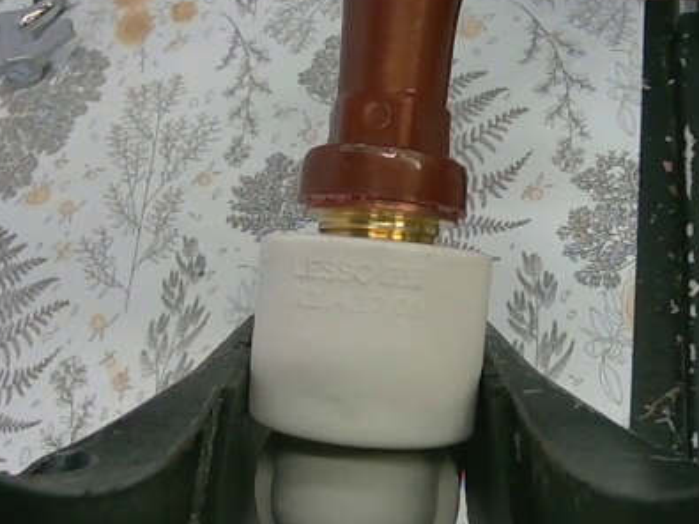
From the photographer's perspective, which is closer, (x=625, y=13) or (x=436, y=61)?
(x=436, y=61)

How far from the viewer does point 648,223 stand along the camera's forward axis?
35.9 cm

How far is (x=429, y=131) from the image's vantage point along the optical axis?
0.351 feet

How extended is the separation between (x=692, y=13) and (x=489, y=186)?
161 mm

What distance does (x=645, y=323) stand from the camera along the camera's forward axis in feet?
1.122

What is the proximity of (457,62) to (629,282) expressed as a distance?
17.2cm

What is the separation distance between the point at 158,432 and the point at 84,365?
1.145 feet

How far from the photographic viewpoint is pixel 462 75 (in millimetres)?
421

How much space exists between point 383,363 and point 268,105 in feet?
1.230

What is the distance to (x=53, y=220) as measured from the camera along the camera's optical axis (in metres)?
0.456

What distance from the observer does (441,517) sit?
107 millimetres

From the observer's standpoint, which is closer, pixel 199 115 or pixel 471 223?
pixel 471 223

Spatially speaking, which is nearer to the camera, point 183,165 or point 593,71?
point 593,71

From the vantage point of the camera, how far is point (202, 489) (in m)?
0.086

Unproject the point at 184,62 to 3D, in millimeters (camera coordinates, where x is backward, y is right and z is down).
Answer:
(-480, -113, -138)

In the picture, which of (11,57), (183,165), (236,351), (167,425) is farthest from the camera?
(11,57)

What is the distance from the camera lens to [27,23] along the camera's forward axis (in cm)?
50.3

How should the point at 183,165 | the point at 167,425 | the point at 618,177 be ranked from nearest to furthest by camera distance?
the point at 167,425 < the point at 618,177 < the point at 183,165

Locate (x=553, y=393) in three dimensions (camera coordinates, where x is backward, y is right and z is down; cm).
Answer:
(-10.3, 3.1, 2.0)

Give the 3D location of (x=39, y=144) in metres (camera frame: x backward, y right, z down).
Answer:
(-0.485, -0.214, -0.082)

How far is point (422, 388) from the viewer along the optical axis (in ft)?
0.319

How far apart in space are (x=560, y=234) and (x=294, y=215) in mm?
153

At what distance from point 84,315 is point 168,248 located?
0.064 m
